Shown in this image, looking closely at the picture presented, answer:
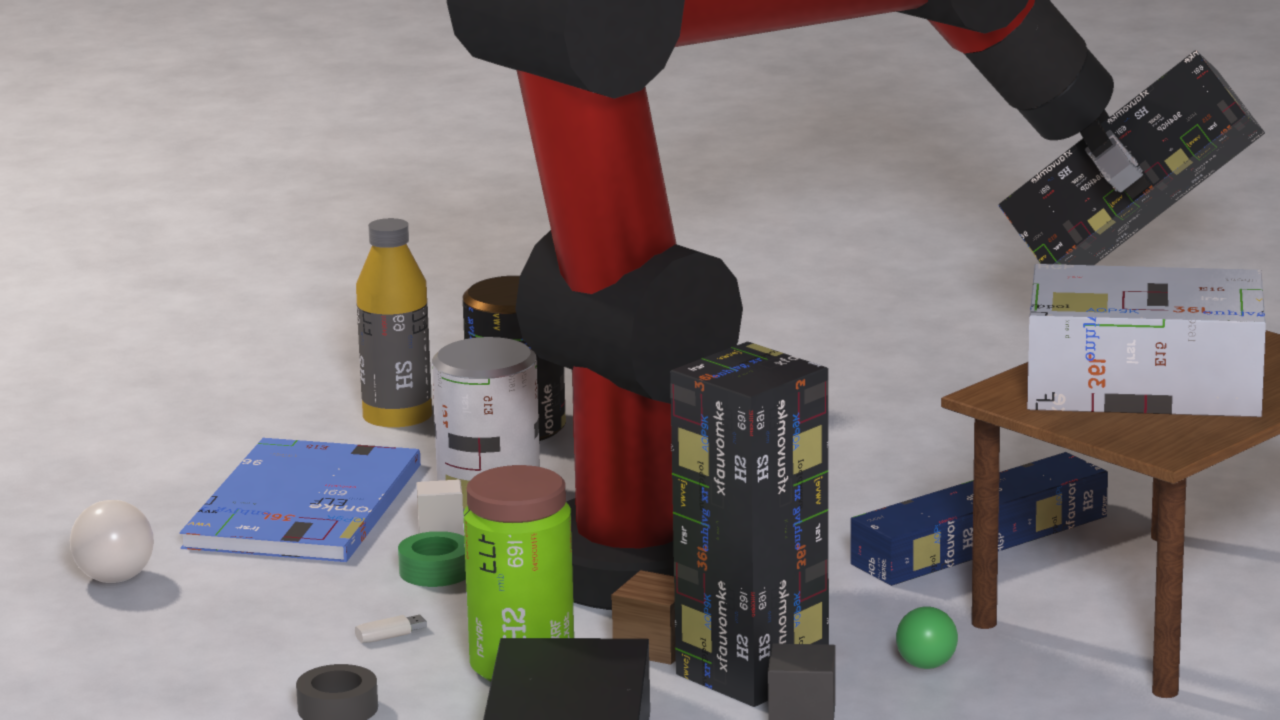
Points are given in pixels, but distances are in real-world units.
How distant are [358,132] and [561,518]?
1.210 m

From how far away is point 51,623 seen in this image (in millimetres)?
2389

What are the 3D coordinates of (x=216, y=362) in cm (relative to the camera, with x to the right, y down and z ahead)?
(-33.6, 0.2, 283.9)

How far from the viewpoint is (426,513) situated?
2491 millimetres

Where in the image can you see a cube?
(647, 613)

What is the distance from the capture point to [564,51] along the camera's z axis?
2.207m

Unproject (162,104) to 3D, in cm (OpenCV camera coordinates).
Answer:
(-46.7, -25.0, 350.4)

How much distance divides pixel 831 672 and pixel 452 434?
1.413ft

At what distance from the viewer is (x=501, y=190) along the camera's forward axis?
323.1cm

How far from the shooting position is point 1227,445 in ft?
7.255

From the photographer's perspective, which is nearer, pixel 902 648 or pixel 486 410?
pixel 902 648

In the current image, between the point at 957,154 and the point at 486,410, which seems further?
the point at 957,154

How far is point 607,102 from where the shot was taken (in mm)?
2265

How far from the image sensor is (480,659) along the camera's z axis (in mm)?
2285

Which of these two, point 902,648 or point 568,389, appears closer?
point 902,648

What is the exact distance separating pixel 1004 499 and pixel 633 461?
0.885 feet

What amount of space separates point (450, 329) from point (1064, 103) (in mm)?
560

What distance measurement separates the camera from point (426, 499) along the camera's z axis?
97.93 inches
